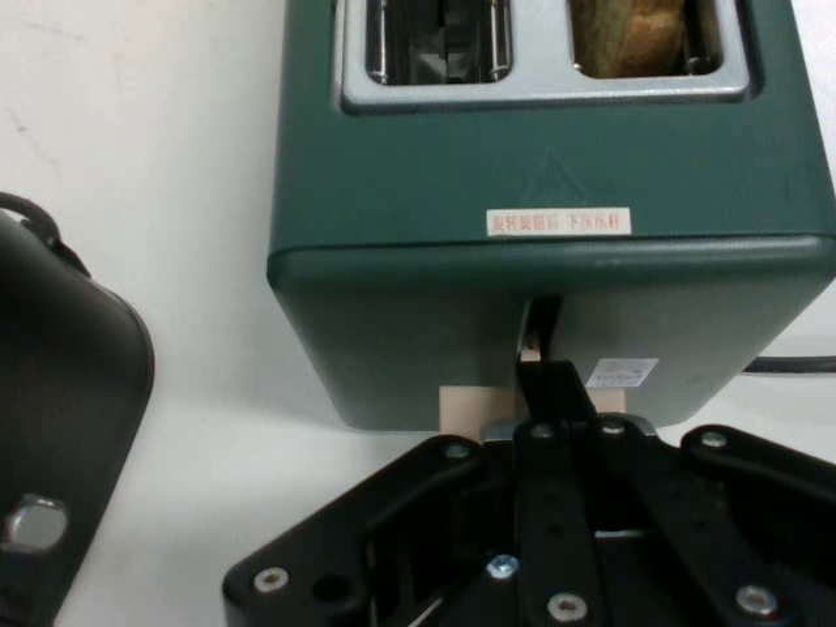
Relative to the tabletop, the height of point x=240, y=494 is 0.0 cm.
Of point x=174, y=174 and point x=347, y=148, point x=347, y=148 is higher.
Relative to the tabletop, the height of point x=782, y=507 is 17.0 cm.
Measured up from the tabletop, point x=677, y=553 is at 20.0 cm.
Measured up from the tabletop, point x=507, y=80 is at 16.0 cm.
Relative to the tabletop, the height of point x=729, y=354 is 10.2 cm.
